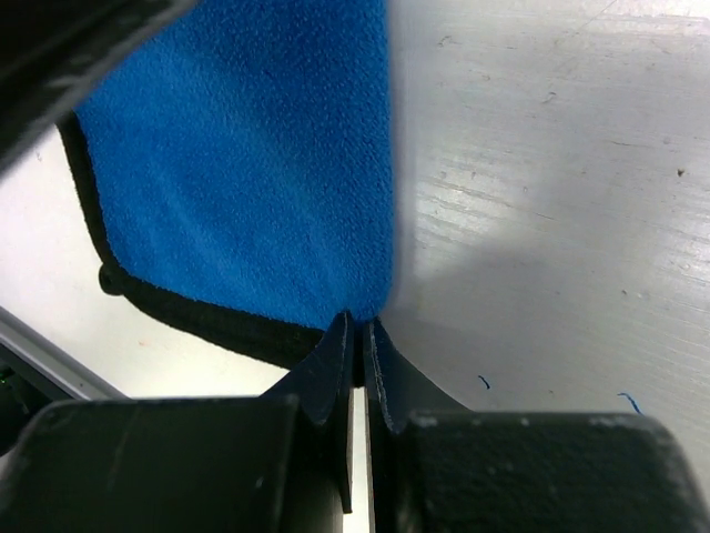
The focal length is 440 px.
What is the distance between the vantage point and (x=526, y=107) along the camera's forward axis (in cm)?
10.4

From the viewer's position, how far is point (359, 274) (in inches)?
5.43

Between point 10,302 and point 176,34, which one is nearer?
point 176,34

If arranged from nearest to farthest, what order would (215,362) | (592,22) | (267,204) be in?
(592,22) → (267,204) → (215,362)

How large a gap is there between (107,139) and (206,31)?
0.076 m

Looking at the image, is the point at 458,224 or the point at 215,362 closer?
the point at 458,224

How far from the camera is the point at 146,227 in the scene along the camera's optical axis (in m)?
0.182

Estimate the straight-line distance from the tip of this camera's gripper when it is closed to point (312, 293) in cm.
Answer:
2.0

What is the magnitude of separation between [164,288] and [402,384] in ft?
0.463

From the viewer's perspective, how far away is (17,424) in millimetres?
339

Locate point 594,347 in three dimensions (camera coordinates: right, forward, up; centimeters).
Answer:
(6.1, 11.5, -1.9)

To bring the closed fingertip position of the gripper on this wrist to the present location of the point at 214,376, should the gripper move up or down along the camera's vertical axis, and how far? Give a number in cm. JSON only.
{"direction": "down", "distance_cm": 3.4}

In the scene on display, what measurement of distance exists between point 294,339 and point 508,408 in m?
0.079

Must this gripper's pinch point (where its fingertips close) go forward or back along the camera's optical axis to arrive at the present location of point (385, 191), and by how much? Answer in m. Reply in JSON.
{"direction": "back", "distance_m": 0.022}

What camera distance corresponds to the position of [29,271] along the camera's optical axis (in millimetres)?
296

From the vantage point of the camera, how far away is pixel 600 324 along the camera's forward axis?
0.368ft

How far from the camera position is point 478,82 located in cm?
10.8

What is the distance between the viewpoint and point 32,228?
0.270 metres

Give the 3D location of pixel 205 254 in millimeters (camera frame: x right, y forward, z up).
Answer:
(-62, 170, 7)

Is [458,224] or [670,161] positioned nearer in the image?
[670,161]

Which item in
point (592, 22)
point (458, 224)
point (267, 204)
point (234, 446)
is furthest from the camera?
point (267, 204)

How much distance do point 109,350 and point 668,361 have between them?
289 millimetres

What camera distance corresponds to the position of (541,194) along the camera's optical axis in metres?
0.109

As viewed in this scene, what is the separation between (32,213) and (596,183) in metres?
0.304

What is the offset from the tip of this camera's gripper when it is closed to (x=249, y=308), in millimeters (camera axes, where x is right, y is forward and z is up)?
(-44, 21, 4)

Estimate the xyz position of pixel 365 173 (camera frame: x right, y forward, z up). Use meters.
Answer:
(0.000, 0.126, 0.029)

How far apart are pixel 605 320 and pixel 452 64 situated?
0.076 metres
